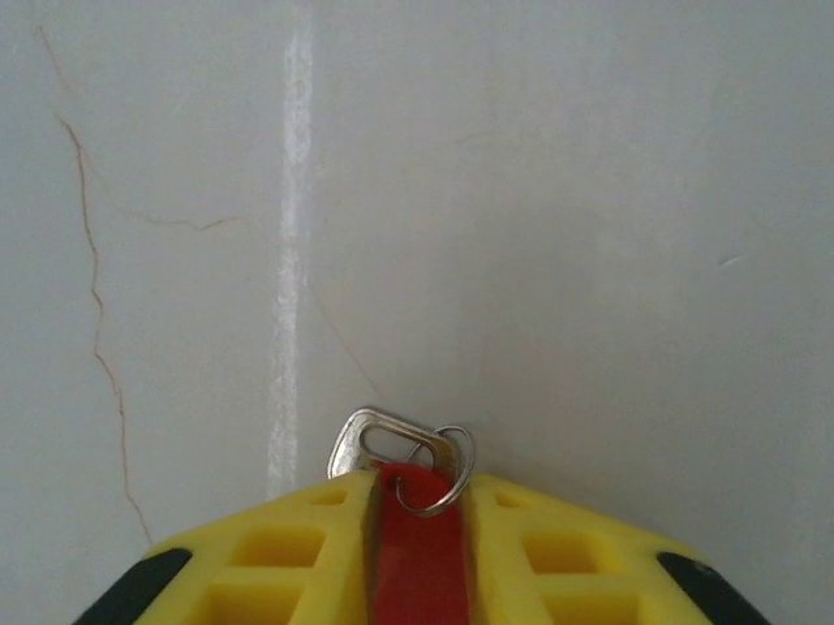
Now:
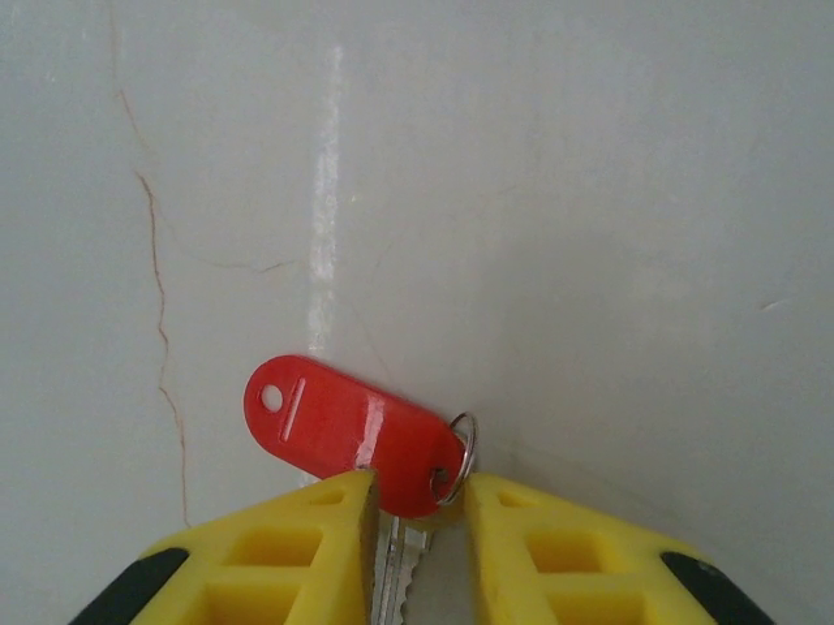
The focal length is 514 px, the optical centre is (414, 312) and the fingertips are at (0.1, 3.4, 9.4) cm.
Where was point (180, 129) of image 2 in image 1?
[108, 71]
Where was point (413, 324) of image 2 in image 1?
[371, 294]
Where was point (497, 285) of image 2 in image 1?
[456, 248]
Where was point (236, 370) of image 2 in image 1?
[181, 338]
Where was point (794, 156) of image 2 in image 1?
[756, 105]
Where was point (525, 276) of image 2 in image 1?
[485, 237]
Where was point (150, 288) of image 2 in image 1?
[81, 247]
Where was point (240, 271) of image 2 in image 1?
[182, 231]
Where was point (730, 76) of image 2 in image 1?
[691, 17]
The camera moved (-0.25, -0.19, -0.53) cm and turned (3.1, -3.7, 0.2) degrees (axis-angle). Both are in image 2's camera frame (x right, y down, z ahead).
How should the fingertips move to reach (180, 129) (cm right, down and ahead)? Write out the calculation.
In image 1: (108, 71)
Lens distortion: small
Without the rotation = (108, 71) rotated by (-3.1, 3.7, -0.2) degrees = (157, 113)
Disparity in x = 157 - 180 = -23 px
Pixels from centre = 157 - 414 = -257 px
Depth = (focal length * move right - pixels from centre * move ahead) / disparity = (514 * (-0.25) - (-257) * (-0.53)) / (-23) = (-128.5 - 136.21) / (-23) = -264.71 / (-23) = 11.5 cm
Right of the camera = (x - centre x) * depth / focal length = (180 - 414) * 11.5 / 514 = -5.2 cm
Down from the camera = (y - centre y) * depth / focal length = (129 - 312) * 11.5 / 514 = -4.1 cm
From the fingertips = (right, down, depth) - fingertips = (-5.2, -4.1, 11.5) - (0.1, 3.4, 9.4) = (-5.3, -7.5, 2.1) cm
If I closed now, would that point be between the fingertips? no
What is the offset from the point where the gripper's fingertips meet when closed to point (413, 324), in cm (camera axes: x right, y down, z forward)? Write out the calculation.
In image 1: (371, 294)
Lens distortion: small
Without the rotation = (371, 294) rotated by (-3.1, 3.7, -0.2) degrees = (404, 322)
Disparity in x = 404 - 413 = -9 px, too small to triangulate
Estimated depth ≈ 10.2 cm
Right of the camera = (x - centre x) * depth / focal length = (413 - 414) * 10.2 / 514 = 0.0 cm
Down from the camera = (y - centre y) * depth / focal length = (324 - 312) * 10.2 / 514 = 0.2 cm
From the fingertips = (right, down, depth) - fingertips = (0.0, 0.2, 10.2) - (0.1, 3.4, 9.4) = (-0.1, -3.2, 0.8) cm
If I closed now, would that point be between the fingertips? no
